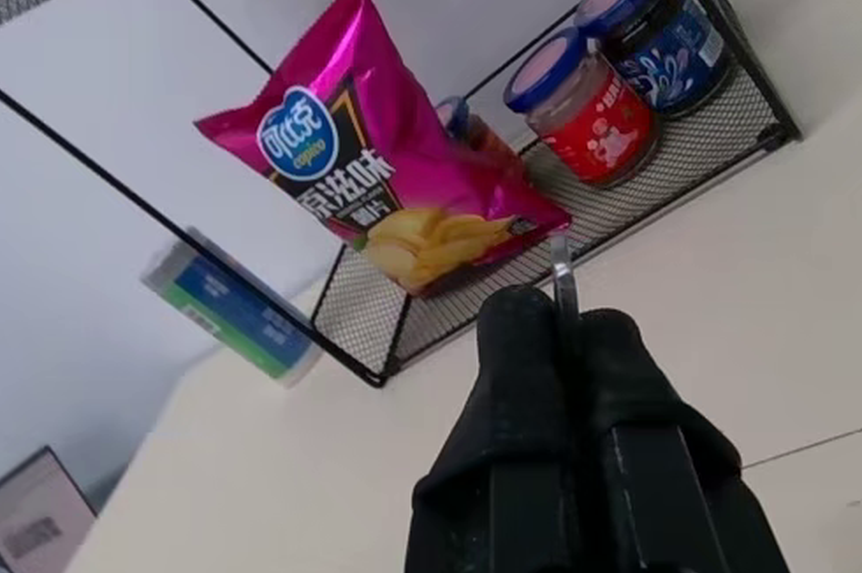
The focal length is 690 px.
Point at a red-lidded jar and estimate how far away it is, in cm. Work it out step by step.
Location: (586, 115)
Edges: (531, 56), (638, 165)
Size in pixels = sqrt((638 - 531)^2 + (165 - 56)^2) = 153 px
Real size: about 9.0 cm
Distance = focal length * real size / size in pixels = 690 * 9.0 / 153 = 40.6 cm
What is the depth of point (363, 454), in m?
0.422
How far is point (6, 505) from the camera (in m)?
1.071
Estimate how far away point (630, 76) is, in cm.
39.9
